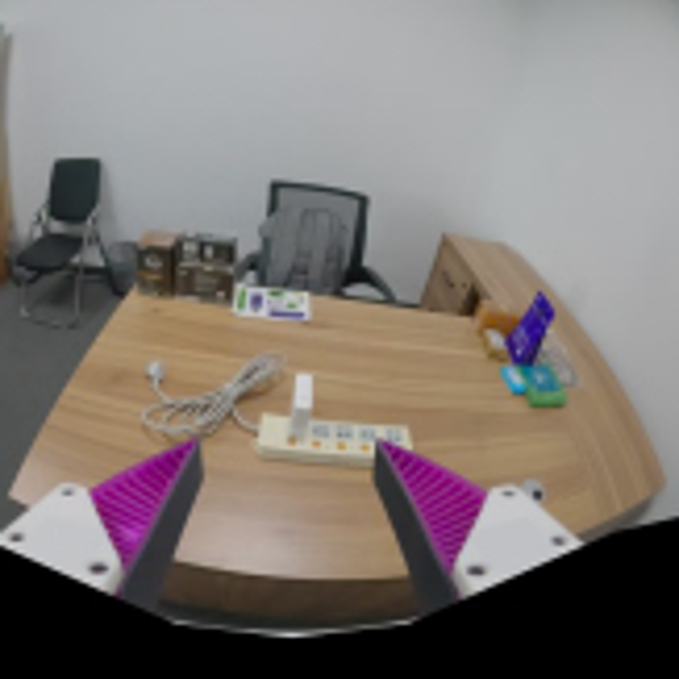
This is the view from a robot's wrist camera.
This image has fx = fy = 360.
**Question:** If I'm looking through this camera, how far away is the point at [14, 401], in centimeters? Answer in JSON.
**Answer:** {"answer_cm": 111.6}

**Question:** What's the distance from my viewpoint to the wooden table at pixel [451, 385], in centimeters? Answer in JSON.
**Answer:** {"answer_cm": 82.5}

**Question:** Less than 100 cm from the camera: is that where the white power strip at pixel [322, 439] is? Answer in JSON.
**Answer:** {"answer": true}

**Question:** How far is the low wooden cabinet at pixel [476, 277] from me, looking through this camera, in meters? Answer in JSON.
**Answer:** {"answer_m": 1.361}

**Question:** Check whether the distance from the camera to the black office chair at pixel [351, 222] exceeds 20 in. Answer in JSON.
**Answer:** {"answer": true}

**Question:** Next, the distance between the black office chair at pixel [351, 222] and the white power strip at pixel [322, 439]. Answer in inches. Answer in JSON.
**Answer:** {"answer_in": 41.6}

